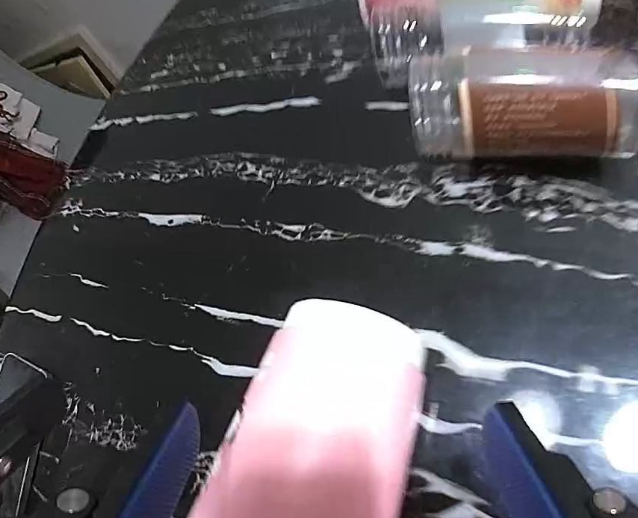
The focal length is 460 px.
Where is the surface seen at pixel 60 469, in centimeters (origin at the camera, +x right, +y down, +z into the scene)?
(-17.3, 13.6, 24.6)

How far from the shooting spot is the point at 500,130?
20.6 cm

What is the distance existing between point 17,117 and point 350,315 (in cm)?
92.8

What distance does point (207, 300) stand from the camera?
0.868 feet

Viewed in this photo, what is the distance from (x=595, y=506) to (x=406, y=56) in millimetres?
264

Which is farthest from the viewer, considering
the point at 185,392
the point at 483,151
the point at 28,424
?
the point at 185,392

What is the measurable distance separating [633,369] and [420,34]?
22.3cm

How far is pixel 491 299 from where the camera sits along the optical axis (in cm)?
21.2

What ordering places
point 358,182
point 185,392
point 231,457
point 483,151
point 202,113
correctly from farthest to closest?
point 202,113
point 358,182
point 185,392
point 483,151
point 231,457

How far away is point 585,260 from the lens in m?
0.203

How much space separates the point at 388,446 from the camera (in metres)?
0.147

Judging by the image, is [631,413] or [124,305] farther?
[124,305]

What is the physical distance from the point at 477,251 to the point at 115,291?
23.2 centimetres

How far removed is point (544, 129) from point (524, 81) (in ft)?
0.084

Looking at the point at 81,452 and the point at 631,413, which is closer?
the point at 631,413

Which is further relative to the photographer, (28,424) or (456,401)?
(456,401)

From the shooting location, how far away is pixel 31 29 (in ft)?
2.728

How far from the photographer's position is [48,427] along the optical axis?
0.420 feet

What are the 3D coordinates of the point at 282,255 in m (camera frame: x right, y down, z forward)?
(-0.021, -0.002, 0.262)

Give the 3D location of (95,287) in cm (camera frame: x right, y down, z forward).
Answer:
(-16.0, 1.9, 30.2)

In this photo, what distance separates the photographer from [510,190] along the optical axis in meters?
0.234

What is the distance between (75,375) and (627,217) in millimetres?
353

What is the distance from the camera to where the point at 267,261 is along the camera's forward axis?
264mm
